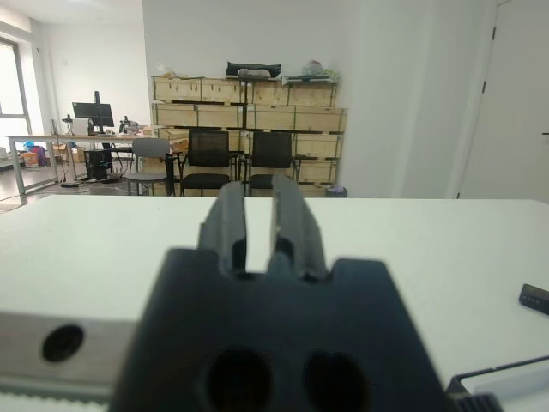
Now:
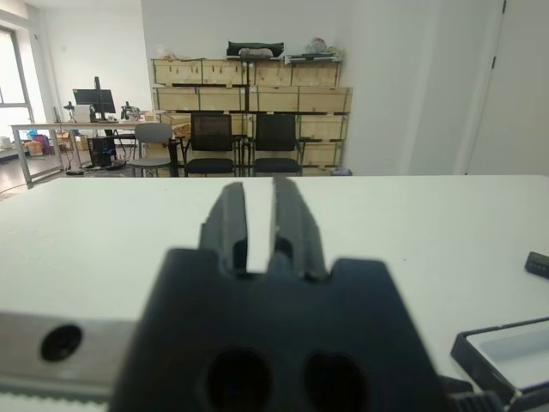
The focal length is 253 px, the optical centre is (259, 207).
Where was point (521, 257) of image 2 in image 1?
[515, 289]
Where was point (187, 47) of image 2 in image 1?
[187, 66]
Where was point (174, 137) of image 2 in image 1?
[171, 152]
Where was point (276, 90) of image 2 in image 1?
[273, 109]
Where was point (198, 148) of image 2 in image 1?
[195, 164]
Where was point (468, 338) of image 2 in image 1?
[463, 381]
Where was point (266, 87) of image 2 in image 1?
[263, 106]
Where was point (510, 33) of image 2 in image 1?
[500, 59]
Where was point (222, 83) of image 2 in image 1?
[221, 101]
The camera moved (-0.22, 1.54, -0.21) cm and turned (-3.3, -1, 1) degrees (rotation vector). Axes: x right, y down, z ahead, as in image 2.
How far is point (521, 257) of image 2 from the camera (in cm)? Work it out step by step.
In image 1: (515, 289)
Lens distortion: too large to triangulate
Estimated depth ≈ 31.6 cm
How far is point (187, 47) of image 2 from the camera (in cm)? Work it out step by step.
In image 1: (187, 66)
Lens distortion: small
With the camera's turn undone = (187, 66) rotated by (3.3, 1, -1) degrees = (187, 48)
Shift in y = 48 - 47 = 1 px, too small to triangulate
Estimated depth ≈ 287.2 cm
